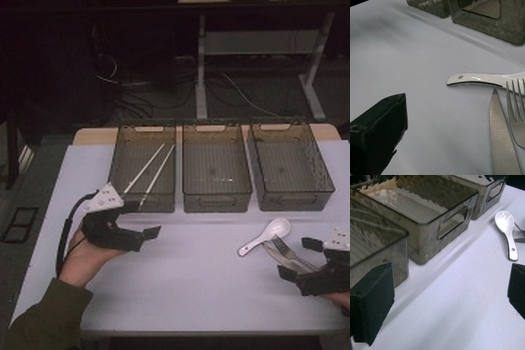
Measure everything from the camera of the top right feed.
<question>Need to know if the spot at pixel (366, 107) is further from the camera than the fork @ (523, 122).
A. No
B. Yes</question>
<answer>B</answer>
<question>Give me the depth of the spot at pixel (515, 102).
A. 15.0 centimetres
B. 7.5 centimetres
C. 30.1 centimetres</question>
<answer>A</answer>
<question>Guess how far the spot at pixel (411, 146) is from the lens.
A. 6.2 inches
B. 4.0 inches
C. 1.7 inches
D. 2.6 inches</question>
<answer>A</answer>
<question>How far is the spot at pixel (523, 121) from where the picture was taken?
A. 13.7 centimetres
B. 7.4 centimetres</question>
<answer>A</answer>
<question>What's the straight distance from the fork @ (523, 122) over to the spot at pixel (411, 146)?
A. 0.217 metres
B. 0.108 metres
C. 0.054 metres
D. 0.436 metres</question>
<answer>B</answer>
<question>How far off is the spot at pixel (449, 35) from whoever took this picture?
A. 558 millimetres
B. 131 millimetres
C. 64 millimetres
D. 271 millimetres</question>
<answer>D</answer>
